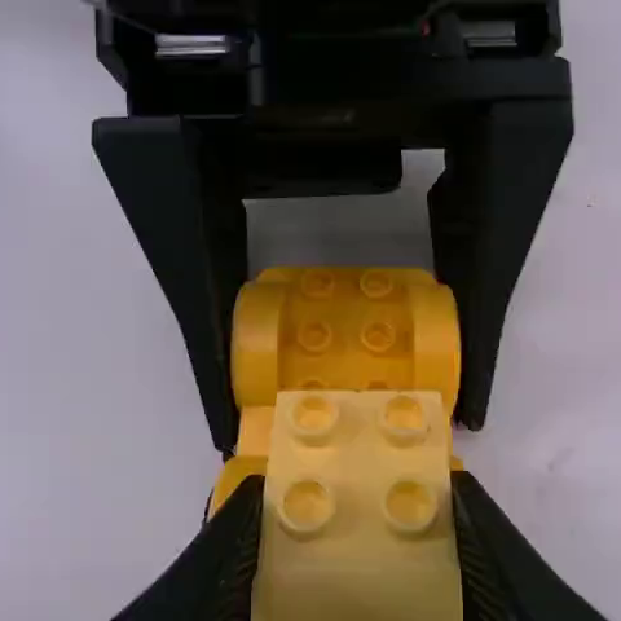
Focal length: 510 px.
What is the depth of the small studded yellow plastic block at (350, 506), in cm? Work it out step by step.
Actual span: about 3.0 cm
Edges: (264, 506), (450, 506)
Apparent span = 450 - 264 = 186 px
Depth = focal length * actual span / apparent span = 510 * 3.0 / 186 = 8.2 cm
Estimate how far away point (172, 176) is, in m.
0.103
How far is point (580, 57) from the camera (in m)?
0.224
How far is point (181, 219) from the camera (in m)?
0.106
